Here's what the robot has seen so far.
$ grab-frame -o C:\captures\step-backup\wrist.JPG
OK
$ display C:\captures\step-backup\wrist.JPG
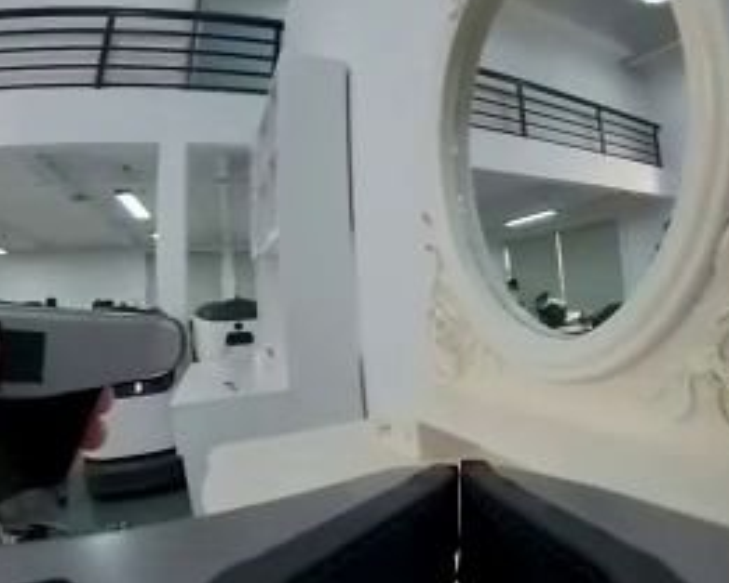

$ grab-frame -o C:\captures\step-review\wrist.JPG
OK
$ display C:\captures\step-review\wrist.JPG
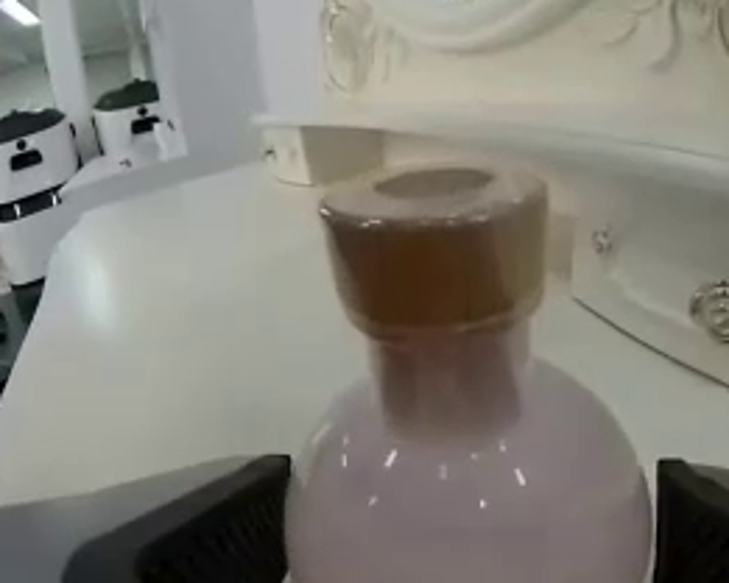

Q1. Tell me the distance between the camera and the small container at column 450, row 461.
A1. Approx. 0.06 m

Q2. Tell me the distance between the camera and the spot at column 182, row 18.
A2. Approx. 0.96 m

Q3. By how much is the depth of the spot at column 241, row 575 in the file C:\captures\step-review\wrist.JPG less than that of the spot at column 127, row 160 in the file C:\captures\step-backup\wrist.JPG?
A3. 3.37 m

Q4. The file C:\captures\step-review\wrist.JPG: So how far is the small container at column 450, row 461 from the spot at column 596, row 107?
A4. Approx. 0.28 m

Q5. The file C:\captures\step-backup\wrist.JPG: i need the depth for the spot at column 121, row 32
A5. Approx. 3.00 m

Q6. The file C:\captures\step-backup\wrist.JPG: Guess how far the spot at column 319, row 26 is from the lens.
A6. Approx. 1.93 m

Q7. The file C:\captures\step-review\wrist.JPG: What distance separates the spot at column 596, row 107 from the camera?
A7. Approx. 0.25 m

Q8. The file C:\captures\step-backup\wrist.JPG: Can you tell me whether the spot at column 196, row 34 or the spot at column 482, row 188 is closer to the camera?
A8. The spot at column 482, row 188

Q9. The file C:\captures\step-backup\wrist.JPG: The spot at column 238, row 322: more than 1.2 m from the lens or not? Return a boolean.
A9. True

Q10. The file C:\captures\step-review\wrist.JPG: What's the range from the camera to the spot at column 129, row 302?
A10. Approx. 0.32 m

